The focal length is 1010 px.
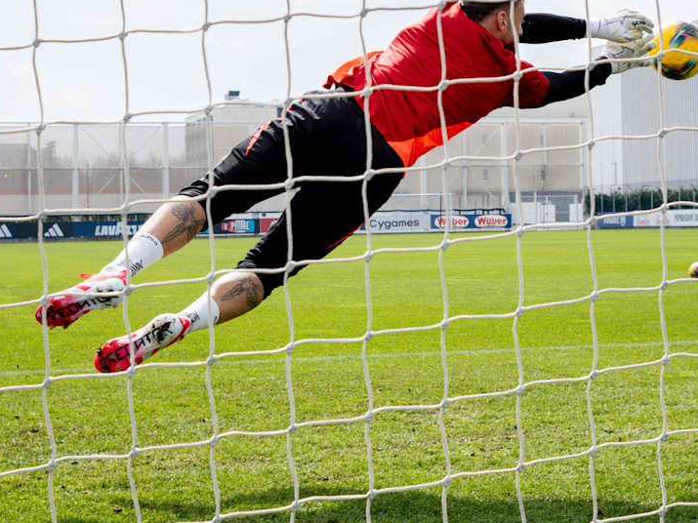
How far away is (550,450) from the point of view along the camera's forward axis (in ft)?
13.1

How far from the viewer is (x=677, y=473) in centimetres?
367

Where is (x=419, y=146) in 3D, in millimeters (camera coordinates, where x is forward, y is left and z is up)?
(3424, -238, 389)

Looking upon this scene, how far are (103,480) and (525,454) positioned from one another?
1.62 metres

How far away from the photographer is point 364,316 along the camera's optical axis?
9.00m

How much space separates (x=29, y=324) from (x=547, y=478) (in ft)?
19.9

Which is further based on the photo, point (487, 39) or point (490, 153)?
point (490, 153)

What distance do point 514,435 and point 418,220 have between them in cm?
2858

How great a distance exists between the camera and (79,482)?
3.76 metres

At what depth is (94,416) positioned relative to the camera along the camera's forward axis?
481 centimetres

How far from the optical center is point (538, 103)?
12.0 feet

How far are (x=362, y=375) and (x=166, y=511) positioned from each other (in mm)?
2457

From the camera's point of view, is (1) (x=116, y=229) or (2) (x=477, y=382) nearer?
(2) (x=477, y=382)

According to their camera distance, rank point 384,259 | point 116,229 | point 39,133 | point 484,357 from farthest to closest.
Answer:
1. point 116,229
2. point 384,259
3. point 484,357
4. point 39,133

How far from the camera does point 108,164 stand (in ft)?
120

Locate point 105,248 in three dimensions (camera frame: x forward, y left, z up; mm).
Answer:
(25587, 6083, 332)

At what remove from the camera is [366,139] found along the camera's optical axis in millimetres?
3311

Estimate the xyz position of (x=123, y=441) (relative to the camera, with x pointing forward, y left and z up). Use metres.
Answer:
(4.33, 0.95, -0.76)

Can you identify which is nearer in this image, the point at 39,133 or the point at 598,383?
the point at 39,133

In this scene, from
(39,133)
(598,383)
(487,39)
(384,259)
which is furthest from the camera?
(384,259)

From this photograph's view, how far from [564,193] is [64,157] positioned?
703 inches

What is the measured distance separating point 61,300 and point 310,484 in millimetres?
1115

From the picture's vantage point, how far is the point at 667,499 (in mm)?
3409
